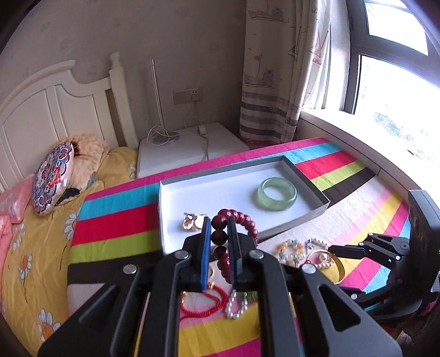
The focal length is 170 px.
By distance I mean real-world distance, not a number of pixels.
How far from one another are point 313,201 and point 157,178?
1.137ft

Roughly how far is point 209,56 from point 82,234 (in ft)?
3.358

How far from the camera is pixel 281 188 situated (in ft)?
1.093

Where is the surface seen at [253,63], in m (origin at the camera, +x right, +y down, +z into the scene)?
(0.160, -0.560, 0.658)

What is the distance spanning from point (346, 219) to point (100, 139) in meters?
1.114

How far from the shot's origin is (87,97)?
630mm

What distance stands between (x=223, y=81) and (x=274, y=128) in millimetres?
445

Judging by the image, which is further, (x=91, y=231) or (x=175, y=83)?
(x=175, y=83)

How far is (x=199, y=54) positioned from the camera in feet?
2.533

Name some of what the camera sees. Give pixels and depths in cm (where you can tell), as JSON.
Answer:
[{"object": "white nightstand", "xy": [187, 151], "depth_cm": 77.0}, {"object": "headboard", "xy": [55, 110]}, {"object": "dark red bead bracelet", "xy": [238, 217]}]

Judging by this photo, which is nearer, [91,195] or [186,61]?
[91,195]

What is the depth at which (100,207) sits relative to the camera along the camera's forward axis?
31.3 cm

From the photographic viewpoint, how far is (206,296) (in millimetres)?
185

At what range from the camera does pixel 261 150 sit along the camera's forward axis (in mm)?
470

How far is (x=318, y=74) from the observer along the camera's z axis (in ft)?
1.683

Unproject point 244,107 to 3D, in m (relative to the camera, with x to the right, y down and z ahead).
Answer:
(0.131, -0.375, 0.804)

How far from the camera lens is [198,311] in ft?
0.553

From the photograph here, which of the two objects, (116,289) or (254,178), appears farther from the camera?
(254,178)
